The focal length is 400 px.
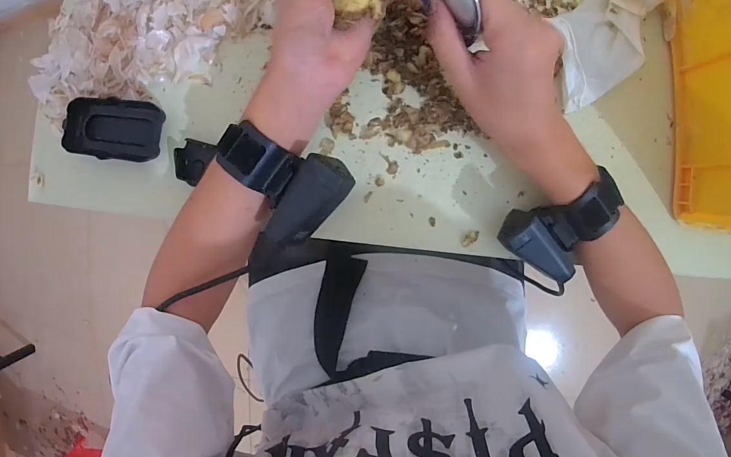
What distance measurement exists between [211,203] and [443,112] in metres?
0.192

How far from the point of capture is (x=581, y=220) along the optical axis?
0.858 ft

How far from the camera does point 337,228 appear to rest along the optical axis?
320 mm

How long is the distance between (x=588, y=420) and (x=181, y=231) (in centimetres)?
35.4

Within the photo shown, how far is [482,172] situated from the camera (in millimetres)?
311

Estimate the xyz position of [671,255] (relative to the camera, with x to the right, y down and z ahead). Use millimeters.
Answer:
(307, 28, 311)

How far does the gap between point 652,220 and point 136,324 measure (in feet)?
1.528

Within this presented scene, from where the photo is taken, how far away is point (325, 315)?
43.3cm

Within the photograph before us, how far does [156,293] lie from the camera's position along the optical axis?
0.919 feet

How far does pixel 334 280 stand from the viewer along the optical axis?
456 mm

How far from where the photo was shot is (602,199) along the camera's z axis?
24.4 cm

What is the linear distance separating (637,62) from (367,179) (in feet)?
0.908

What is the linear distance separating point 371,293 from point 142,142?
0.295 meters

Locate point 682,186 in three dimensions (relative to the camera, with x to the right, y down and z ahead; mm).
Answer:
(313, -41, 298)

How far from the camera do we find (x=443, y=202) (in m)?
0.314

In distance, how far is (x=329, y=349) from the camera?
406 millimetres

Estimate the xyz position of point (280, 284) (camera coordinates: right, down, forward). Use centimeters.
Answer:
(-10.6, 7.0, 48.3)

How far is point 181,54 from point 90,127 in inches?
4.49
